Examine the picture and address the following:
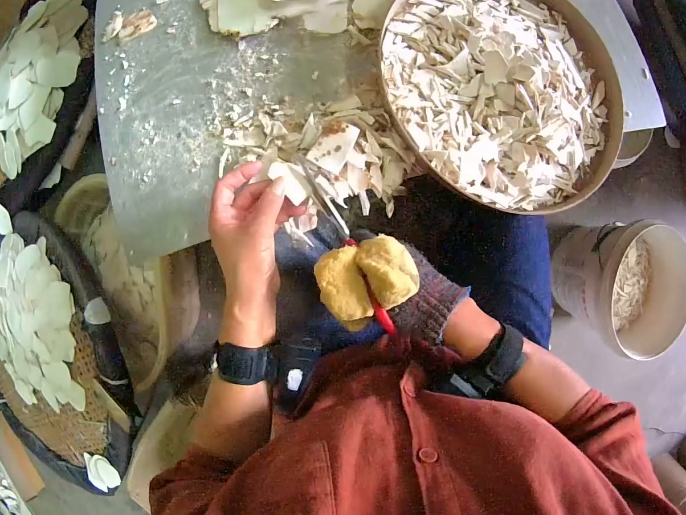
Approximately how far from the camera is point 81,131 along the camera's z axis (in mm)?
713

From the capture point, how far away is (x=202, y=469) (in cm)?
25.1

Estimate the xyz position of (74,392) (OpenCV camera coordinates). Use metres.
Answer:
(-0.729, 0.361, 0.701)

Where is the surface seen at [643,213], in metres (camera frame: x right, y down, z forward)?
(0.878, -0.139, 0.740)

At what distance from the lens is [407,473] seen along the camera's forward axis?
0.642 ft

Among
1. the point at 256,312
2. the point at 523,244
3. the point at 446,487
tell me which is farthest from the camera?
the point at 523,244

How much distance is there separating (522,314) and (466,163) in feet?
0.59

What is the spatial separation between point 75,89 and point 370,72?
0.82 meters

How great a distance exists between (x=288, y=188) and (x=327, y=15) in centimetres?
22.1

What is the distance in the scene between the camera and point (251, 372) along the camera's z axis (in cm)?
29.2

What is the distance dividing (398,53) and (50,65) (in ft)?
2.94

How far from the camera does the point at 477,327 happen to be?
0.28m

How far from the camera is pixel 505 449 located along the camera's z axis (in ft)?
0.61

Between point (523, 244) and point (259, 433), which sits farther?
point (523, 244)

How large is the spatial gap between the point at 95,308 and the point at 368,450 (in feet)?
2.57

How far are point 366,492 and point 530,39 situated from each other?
1.520 feet

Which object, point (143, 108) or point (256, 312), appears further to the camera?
point (143, 108)

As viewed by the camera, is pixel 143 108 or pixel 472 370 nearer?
pixel 472 370

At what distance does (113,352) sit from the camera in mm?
724

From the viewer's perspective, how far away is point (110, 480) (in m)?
0.71

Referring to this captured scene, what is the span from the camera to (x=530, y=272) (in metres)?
0.37

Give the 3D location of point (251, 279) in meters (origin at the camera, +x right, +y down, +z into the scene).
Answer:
(-0.077, 0.018, 0.290)

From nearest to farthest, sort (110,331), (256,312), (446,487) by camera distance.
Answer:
(446,487), (256,312), (110,331)
